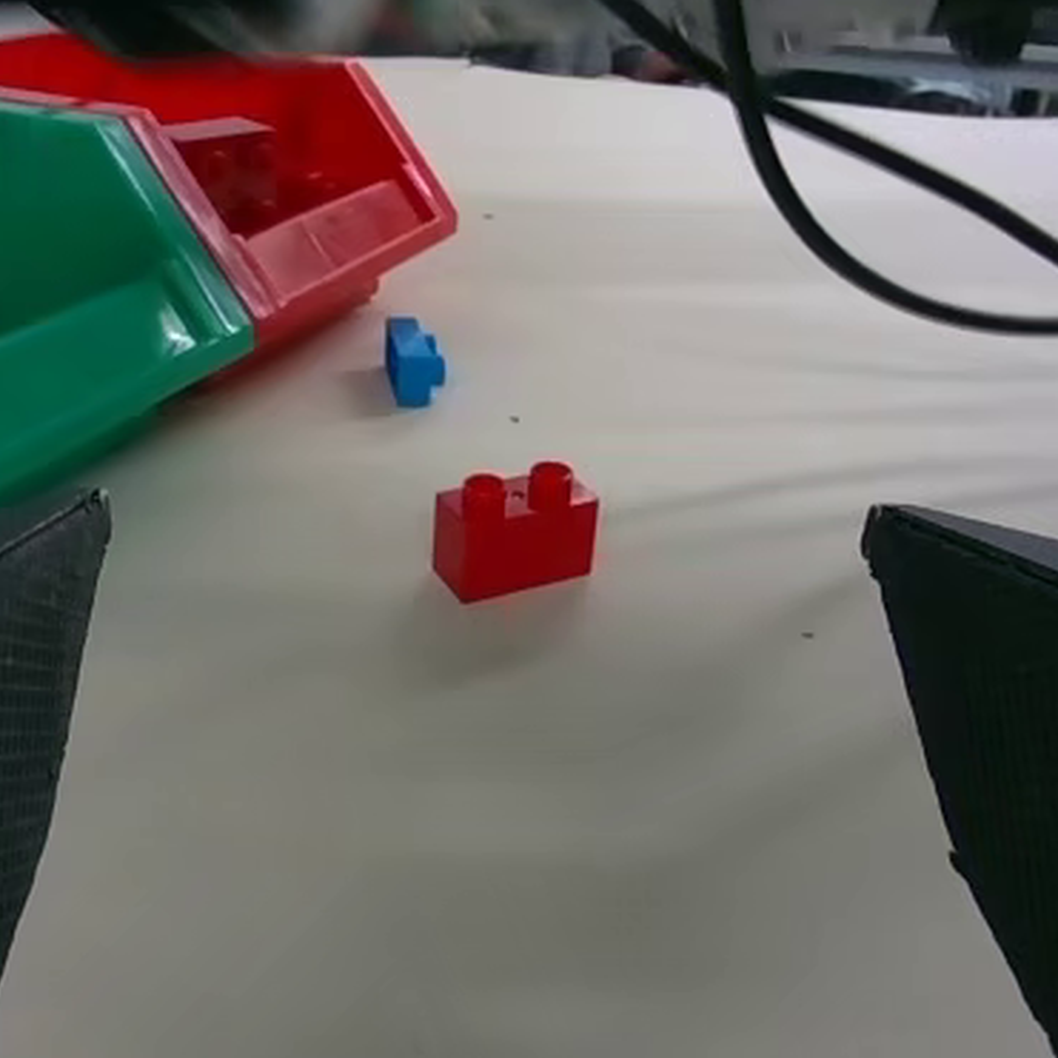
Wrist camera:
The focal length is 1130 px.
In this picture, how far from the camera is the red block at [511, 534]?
Estimated at 236 mm.
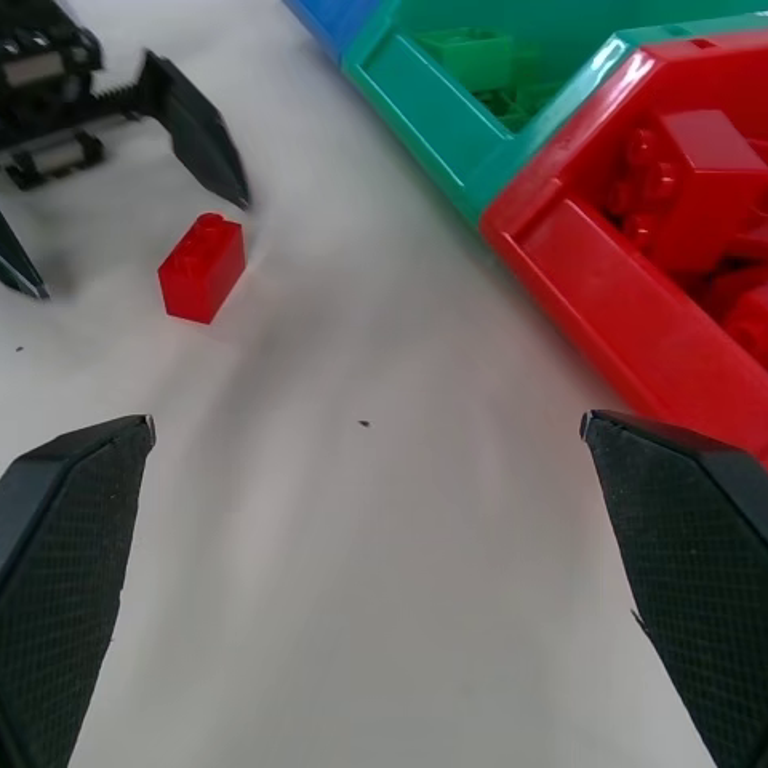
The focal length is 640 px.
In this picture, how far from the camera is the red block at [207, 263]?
Estimated at 202 mm.
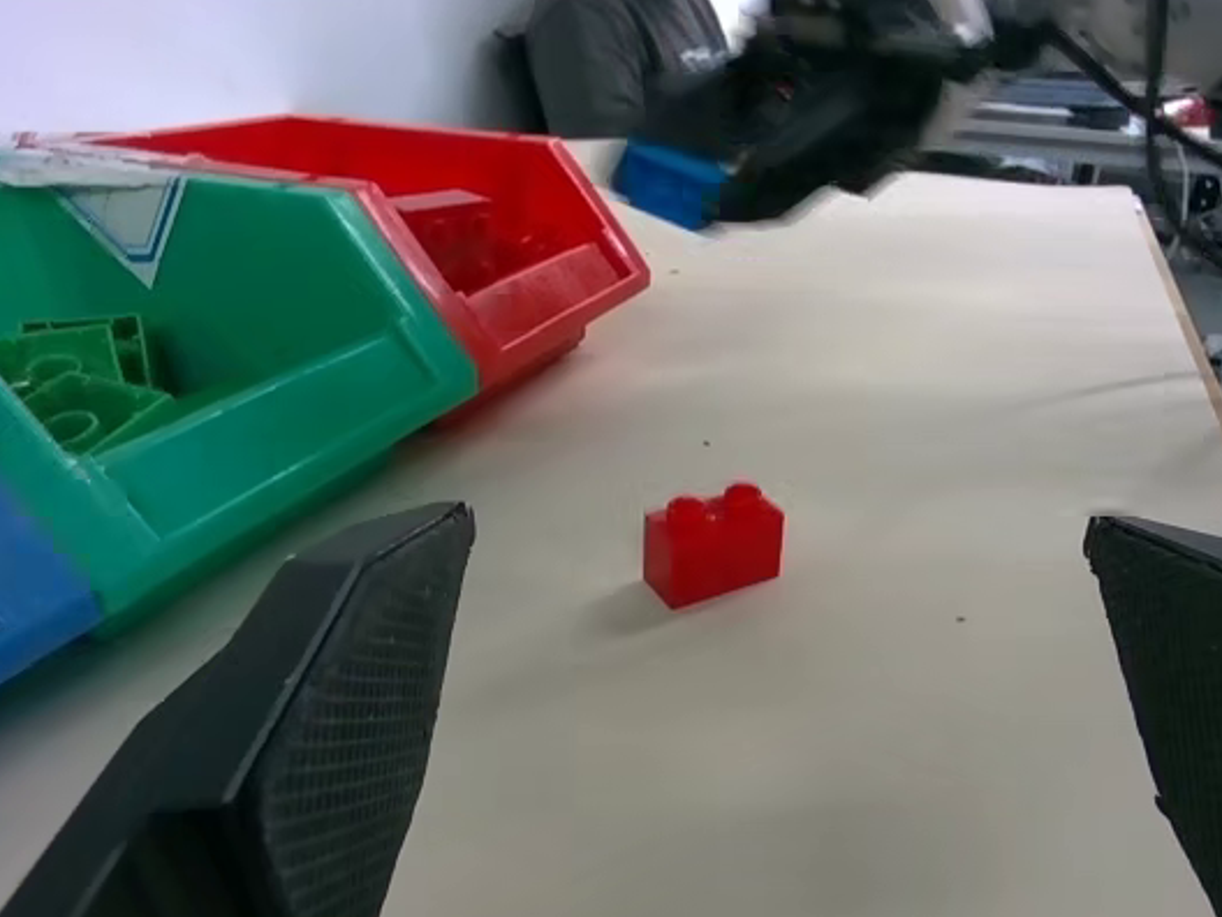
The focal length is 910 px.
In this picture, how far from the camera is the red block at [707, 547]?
Estimated at 222 mm.
